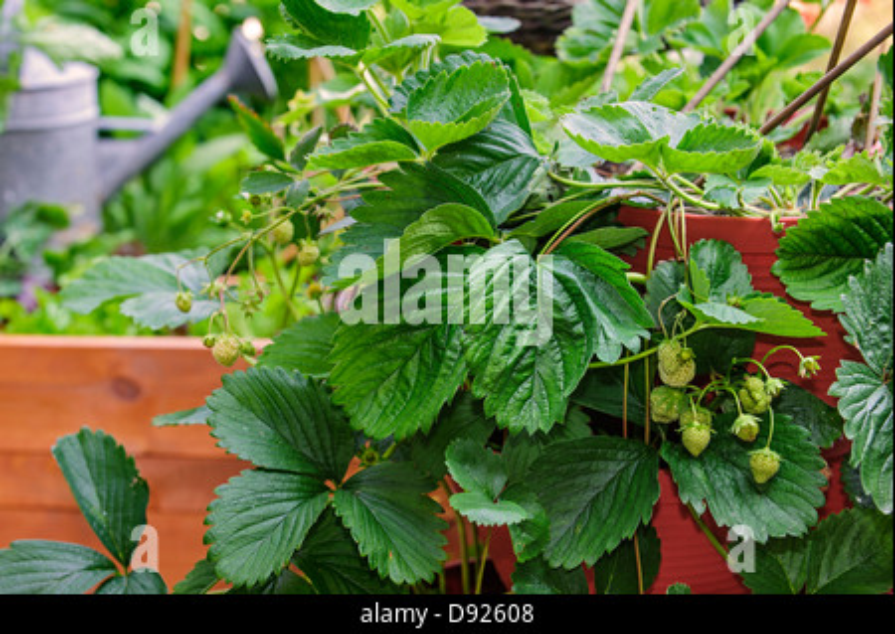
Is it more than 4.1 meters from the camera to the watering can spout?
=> no
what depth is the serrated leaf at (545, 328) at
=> 0.635 meters
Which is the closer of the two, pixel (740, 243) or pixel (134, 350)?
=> pixel (740, 243)
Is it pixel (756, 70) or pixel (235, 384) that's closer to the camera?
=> pixel (235, 384)
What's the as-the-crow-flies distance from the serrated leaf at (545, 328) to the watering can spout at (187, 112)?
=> 1.187 meters
